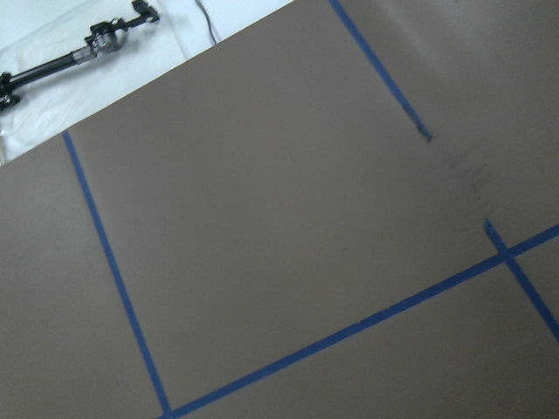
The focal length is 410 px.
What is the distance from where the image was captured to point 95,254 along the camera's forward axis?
1.680 ft

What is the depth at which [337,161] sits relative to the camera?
1.557ft

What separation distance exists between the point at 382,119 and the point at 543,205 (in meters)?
0.193

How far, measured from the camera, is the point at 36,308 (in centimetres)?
51.2

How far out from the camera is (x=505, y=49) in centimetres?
46.2

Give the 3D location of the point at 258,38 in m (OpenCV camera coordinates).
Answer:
(-0.027, -0.226, 0.529)

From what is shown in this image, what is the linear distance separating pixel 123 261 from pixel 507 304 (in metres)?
0.434

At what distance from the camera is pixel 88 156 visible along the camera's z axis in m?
0.545

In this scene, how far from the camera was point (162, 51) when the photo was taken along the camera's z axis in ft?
2.234

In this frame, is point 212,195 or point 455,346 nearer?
point 455,346

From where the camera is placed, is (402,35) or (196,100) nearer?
(402,35)

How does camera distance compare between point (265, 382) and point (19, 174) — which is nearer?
point (265, 382)

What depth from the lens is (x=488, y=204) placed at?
431 mm

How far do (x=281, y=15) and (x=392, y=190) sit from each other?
27.5 centimetres

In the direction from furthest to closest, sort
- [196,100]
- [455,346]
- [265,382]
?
1. [196,100]
2. [265,382]
3. [455,346]

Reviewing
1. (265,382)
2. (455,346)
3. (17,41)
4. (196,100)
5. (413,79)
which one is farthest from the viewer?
(17,41)

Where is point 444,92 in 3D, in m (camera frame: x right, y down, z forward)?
(0.188, -0.138, 0.466)

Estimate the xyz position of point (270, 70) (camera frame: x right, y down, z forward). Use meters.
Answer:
(-0.012, -0.180, 0.517)

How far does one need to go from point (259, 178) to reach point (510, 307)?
0.989ft

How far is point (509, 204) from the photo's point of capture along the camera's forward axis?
1.401ft

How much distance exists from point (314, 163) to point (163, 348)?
0.909 ft

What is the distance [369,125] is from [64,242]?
41.2 centimetres

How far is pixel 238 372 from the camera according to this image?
1.466 feet
